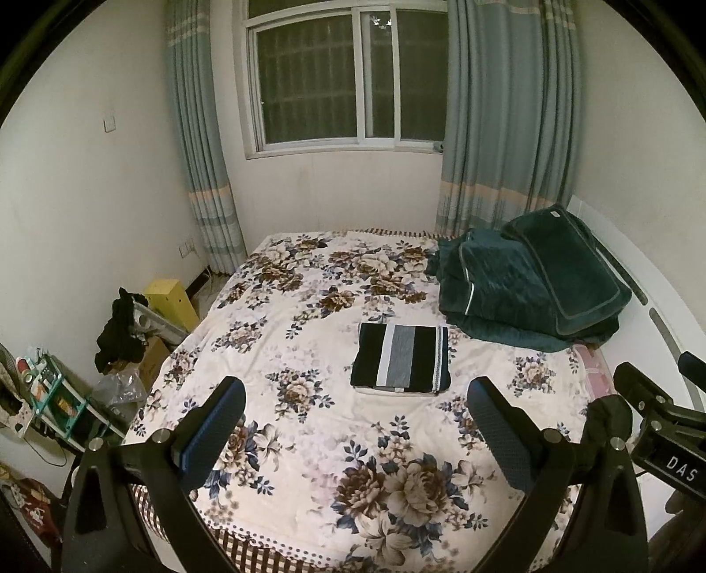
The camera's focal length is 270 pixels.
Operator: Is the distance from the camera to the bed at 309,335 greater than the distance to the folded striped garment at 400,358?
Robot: Yes.
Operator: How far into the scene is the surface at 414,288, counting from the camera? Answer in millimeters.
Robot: About 1157 mm.
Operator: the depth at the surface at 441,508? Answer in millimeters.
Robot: About 506 mm.
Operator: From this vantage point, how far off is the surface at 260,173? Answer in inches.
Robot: About 65.0 in.
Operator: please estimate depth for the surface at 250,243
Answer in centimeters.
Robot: About 201.5 cm.
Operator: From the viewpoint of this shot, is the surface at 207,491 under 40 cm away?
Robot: No.
